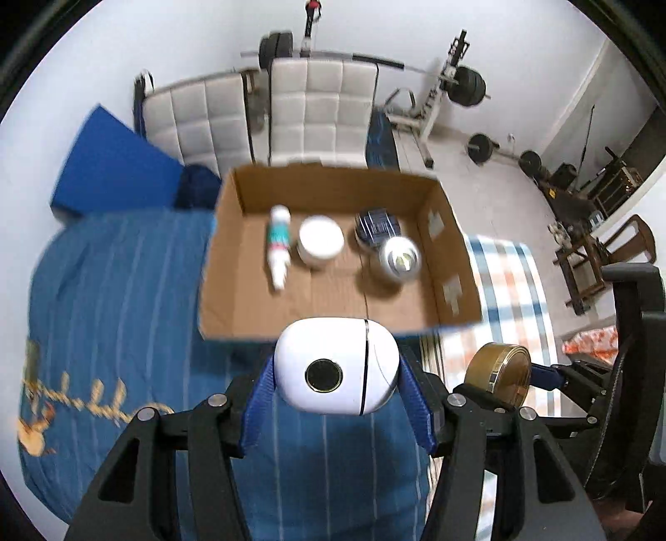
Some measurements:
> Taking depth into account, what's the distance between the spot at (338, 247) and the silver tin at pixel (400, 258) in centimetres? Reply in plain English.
I'd say 9.1cm.
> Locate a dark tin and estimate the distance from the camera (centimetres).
(377, 227), 40.2cm
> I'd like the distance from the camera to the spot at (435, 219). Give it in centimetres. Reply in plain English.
Somewhere near 38.9cm.
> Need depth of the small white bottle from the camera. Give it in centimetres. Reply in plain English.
That's 36.6cm.
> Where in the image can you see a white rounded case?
(336, 365)
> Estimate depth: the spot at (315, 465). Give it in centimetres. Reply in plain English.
Around 27.8cm.
